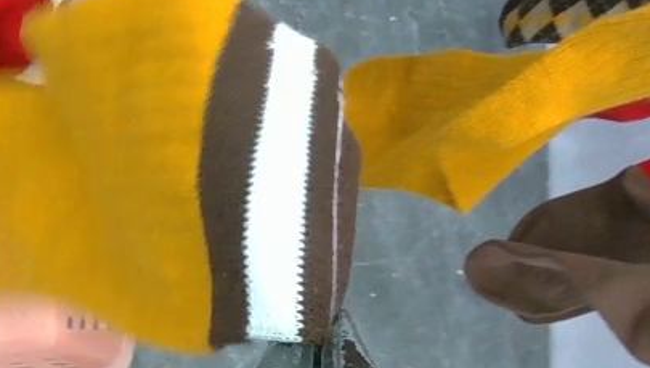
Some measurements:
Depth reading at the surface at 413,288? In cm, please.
around 52.9 centimetres

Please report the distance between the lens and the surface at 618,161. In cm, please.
around 64.3 centimetres

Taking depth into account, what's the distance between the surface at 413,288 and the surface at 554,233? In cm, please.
around 12.4 centimetres

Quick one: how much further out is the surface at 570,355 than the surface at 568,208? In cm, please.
around 17.9 centimetres

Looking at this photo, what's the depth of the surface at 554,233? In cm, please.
around 44.8 centimetres

